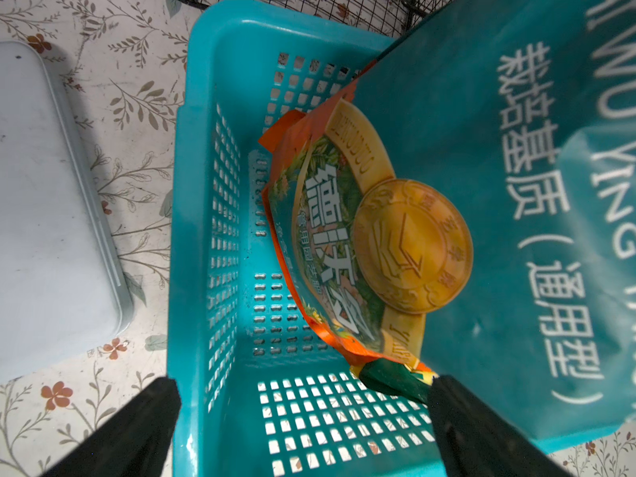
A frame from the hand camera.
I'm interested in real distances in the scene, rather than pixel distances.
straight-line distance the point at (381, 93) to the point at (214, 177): 3.7 inches
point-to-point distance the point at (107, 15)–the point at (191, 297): 9.7 inches
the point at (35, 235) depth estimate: 6.4 inches
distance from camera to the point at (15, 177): 6.3 inches
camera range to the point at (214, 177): 5.7 inches
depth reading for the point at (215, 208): 6.0 inches
